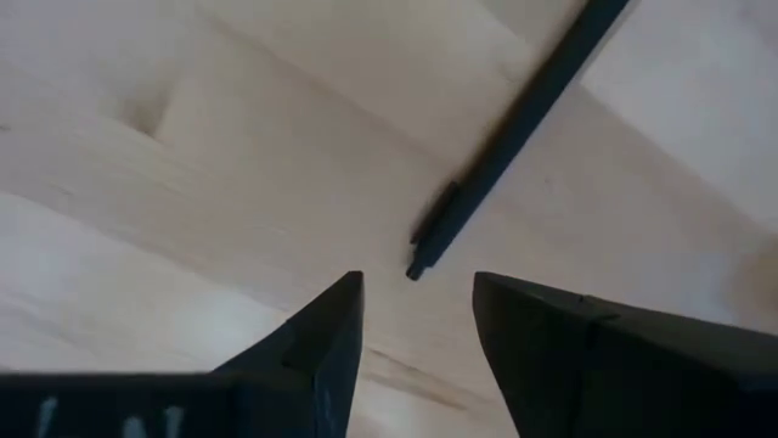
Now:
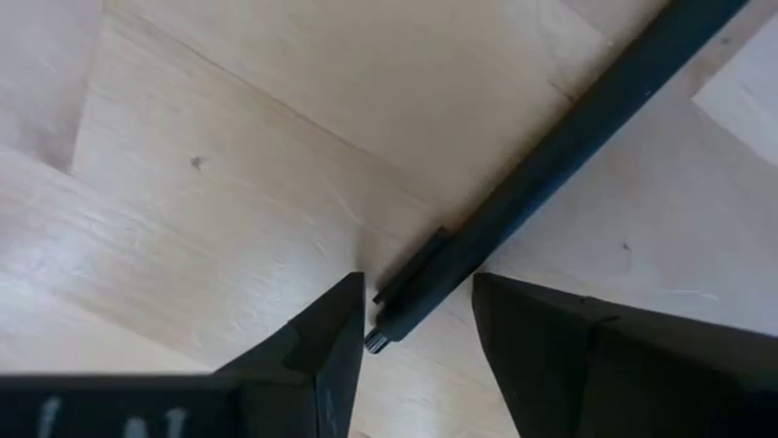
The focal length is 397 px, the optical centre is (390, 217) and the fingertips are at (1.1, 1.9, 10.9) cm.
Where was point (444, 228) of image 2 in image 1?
[454, 181]
